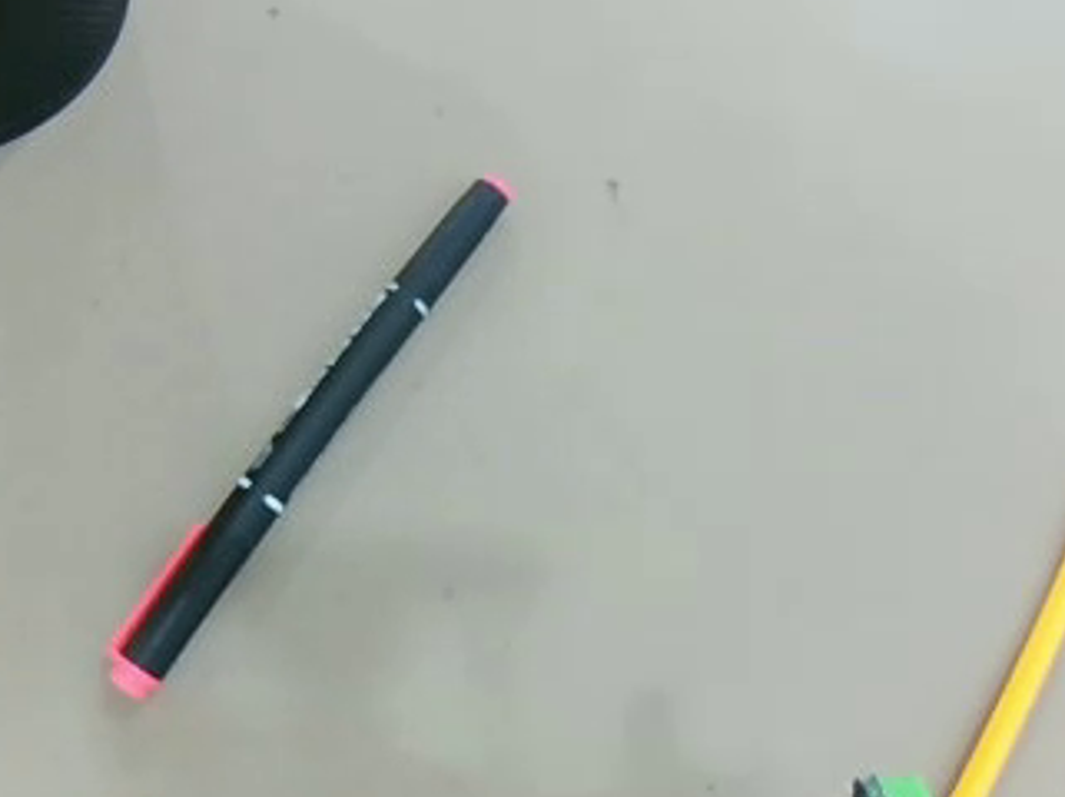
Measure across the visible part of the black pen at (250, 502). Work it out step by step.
Actual size ≈ 13.0 cm
Edges: (117, 686), (484, 181)
Apparent size = sqrt((484 - 117)^2 + (686 - 181)^2) = 624 px
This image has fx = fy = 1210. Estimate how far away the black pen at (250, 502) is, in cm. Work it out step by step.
Distance from the camera = focal length * actual size / apparent size = 1210 * 13.0 / 624 = 25.2 cm
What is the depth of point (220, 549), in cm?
23.6
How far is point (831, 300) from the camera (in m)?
0.266
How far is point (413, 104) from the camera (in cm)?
25.7
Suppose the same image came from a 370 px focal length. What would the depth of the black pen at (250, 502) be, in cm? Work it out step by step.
Distance from the camera = focal length * actual size / apparent size = 370 * 13.0 / 624 = 7.7 cm
